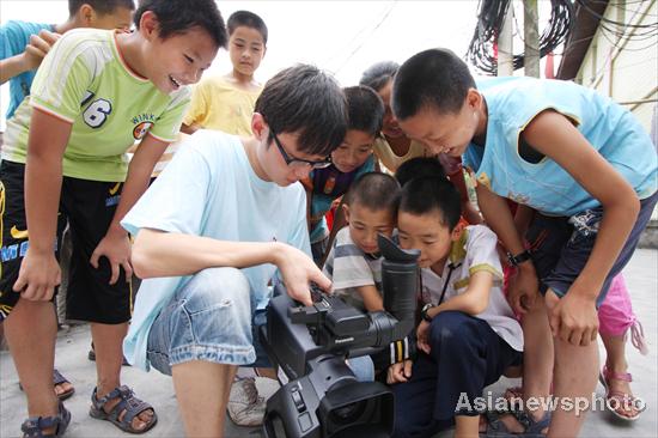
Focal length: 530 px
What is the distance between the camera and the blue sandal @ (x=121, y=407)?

The blue sandal @ (x=121, y=407) sits about 1.55 m away.

